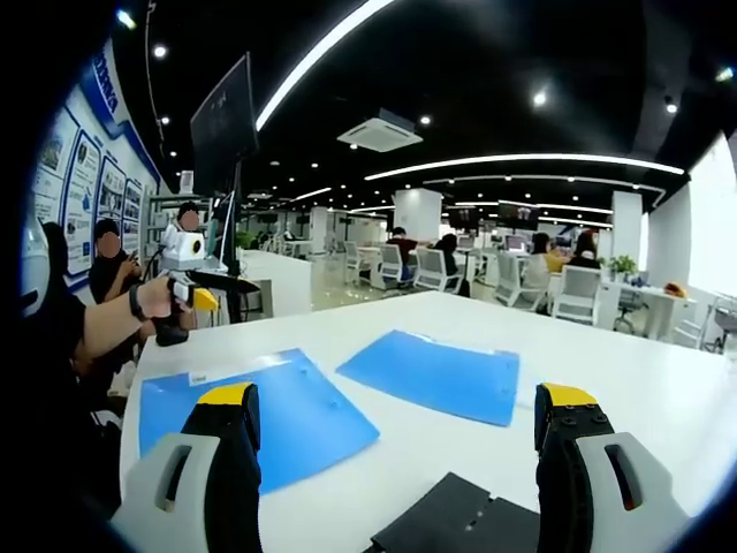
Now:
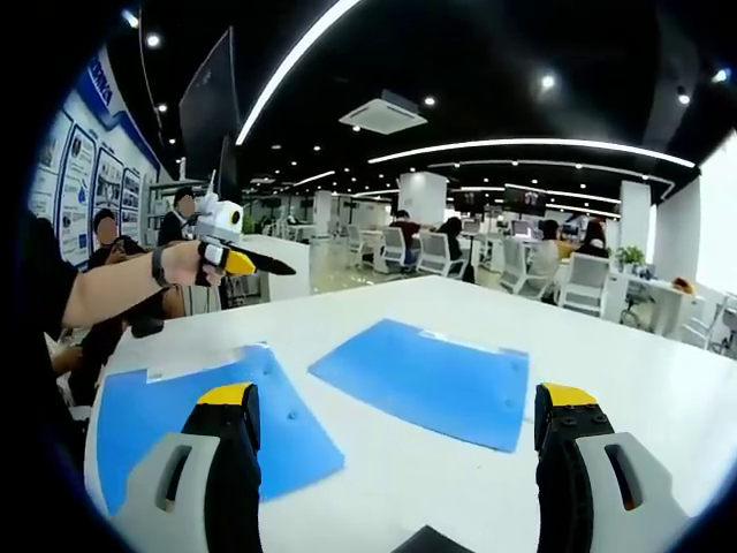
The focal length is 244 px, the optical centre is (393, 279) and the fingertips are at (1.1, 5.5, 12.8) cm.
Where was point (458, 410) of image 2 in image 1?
[463, 397]
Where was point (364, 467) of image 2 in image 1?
[395, 439]
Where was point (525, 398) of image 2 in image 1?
[517, 387]
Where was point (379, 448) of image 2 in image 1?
[404, 426]
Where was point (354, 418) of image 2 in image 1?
[381, 405]
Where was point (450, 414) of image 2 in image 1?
[457, 400]
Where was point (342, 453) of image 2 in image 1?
[377, 430]
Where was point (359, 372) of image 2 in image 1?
[379, 372]
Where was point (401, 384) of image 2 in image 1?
[415, 379]
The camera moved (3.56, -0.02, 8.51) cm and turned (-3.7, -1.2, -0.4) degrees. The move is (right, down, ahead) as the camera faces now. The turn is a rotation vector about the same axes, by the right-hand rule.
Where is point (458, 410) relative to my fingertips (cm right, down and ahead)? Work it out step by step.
Same point in image 1: (463, 397)
Lens distortion: large, but it has little effect on this depth
Without the rotation = (463, 397) rotated by (3.7, 1.2, 0.4) degrees = (466, 379)
Shift in y = 379 − 410 = -31 px
Pixels from centre = 379 − 279 = 100 px
Depth = (focal length × move down − pixels from centre × move ahead) ÷ shift = (244 × (-0.02) − 100 × 8.51) ÷ (-31) = (-4.88 − 851) ÷ (-31) = -855.88 ÷ (-31) = 27.6 cm
Right of the camera ≈ 8.5 cm
Down from the camera ≈ 17.1 cm
Offset = (right, down, depth) − fingertips = (8.5, 17.1, 27.6) − (1.1, 5.5, 12.8) = (7.4, 11.6, 14.8) cm
Between the fingers? no
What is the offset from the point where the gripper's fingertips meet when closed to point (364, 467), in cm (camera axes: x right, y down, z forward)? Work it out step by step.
Same point in image 1: (395, 439)
Lens distortion: too large to triangulate
Depth ≈ 19.3 cm
Right of the camera ≈ -3.0 cm
Down from the camera ≈ 19.2 cm
Offset = (right, down, depth) − fingertips = (-3.0, 19.2, 19.3) − (1.1, 5.5, 12.8) = (-4.1, 13.7, 6.5) cm
Between the fingers? no
